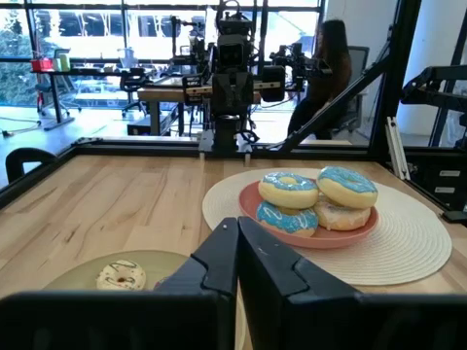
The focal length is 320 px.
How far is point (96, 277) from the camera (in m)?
0.329
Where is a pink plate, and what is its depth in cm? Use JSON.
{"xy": [328, 239], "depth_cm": 38.4}
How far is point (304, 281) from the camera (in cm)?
6.3
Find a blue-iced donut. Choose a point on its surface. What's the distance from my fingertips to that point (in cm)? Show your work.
Where the fingertips would meet: at (239, 233), depth ≈ 11.0 cm
Blue-iced donut: at (289, 190), depth ≈ 41.8 cm
Ahead = object depth - fingertip depth = 41.8 - 11.0 = 30.8 cm
Right of the fingertips ≈ 9.4 cm
Down from the fingertips ≈ -0.3 cm
Straight-line distance = √(ahead² + right² + down²) = √(30.8² + 9.4² + (-0.3)²) = 32.2 cm
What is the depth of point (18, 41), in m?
4.048
